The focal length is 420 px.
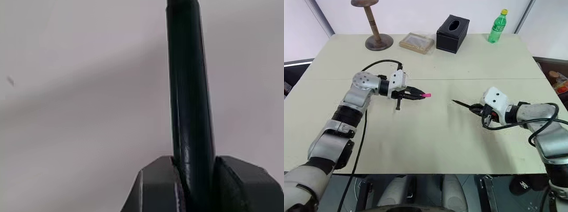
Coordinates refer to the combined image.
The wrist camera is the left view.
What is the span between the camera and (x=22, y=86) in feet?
0.60

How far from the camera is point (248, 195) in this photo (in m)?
0.07

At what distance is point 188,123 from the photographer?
0.306 feet

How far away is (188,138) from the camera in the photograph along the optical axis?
0.09m

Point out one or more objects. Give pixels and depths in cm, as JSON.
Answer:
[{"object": "marker", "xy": [191, 99], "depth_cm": 9.6}]

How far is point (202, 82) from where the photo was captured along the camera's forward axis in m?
0.10

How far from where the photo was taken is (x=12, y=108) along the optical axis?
178 millimetres

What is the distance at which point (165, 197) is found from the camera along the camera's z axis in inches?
2.82

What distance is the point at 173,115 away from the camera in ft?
0.32
